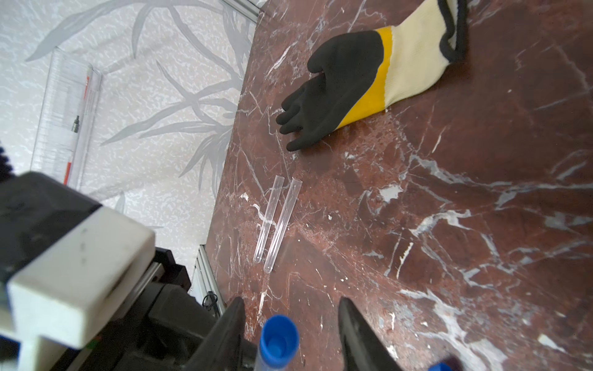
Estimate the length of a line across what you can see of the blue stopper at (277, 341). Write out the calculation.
True size: about 1.6 cm
Edges: (260, 337), (298, 346)
Apparent size = sqrt((298 - 260)^2 + (346 - 337)^2) = 39 px
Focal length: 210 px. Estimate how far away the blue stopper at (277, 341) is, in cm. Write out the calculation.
Depth = focal length * true size / apparent size = 210 * 1.6 / 39 = 8.6 cm
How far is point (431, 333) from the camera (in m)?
0.152
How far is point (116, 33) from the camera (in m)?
0.508
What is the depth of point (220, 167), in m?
0.700
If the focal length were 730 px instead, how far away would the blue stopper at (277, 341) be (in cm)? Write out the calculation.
Depth = focal length * true size / apparent size = 730 * 1.6 / 39 = 29.9 cm
